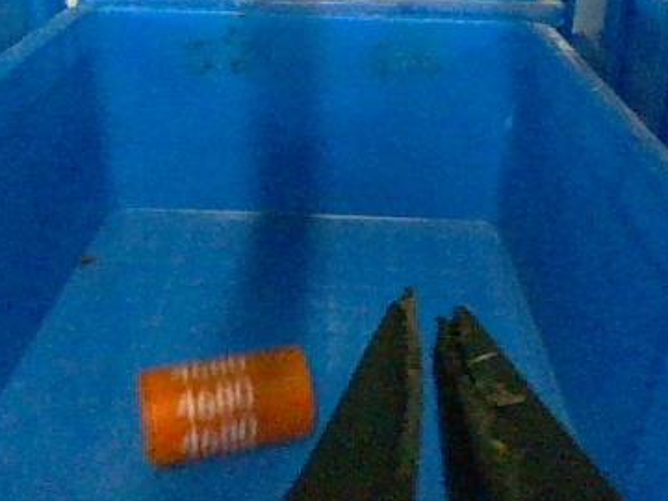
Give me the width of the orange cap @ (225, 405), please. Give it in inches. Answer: 1.7
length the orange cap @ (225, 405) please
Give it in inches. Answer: 3.1
